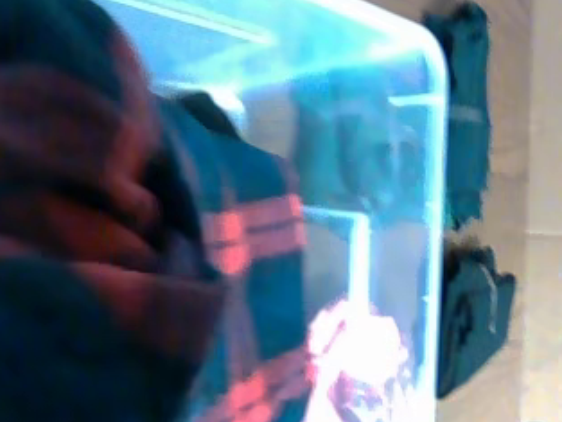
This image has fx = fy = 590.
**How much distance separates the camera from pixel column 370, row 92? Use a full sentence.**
Pixel column 370, row 92 has a depth from the camera of 331 millimeters.

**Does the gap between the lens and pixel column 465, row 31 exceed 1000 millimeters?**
no

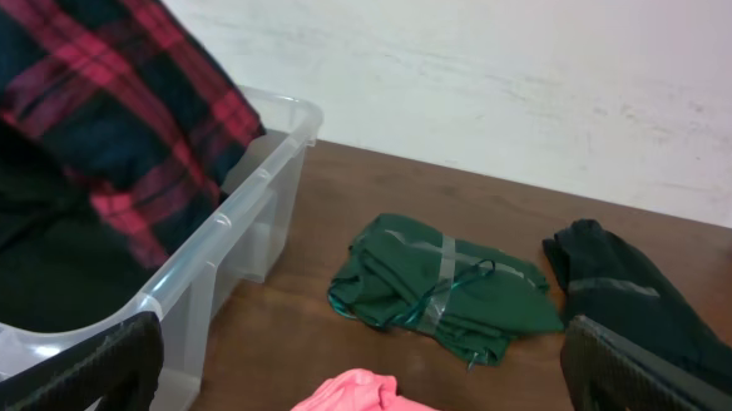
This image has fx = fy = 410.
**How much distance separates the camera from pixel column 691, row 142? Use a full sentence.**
Pixel column 691, row 142 has a depth from the camera of 570 millimeters.

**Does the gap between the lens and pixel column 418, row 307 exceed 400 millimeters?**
no

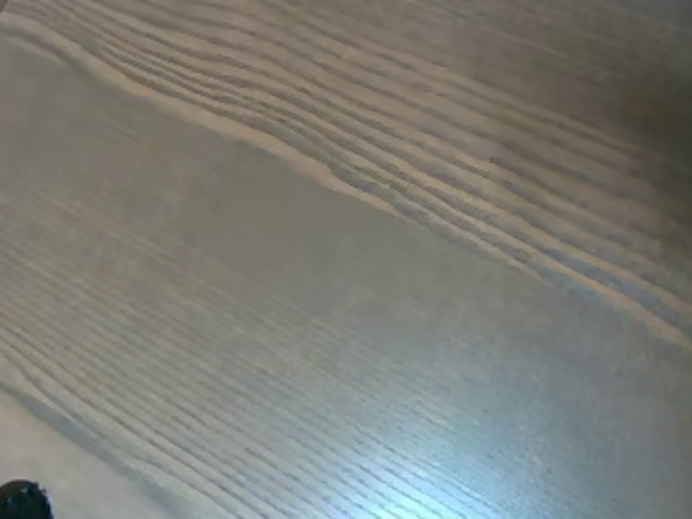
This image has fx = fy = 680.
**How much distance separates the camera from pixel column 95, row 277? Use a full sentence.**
Pixel column 95, row 277 has a depth from the camera of 393 millimeters.

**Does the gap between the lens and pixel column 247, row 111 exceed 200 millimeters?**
yes

